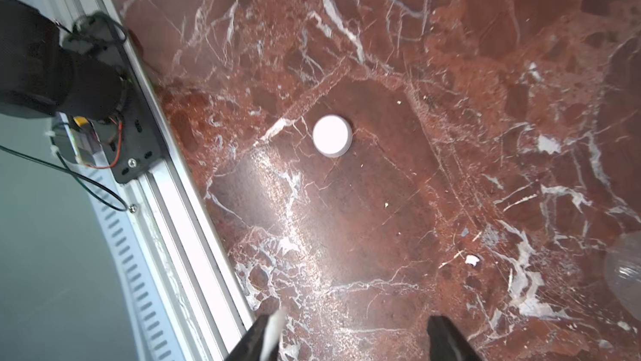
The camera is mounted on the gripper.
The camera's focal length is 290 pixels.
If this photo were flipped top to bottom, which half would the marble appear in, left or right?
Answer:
right
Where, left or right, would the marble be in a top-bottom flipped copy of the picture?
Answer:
right
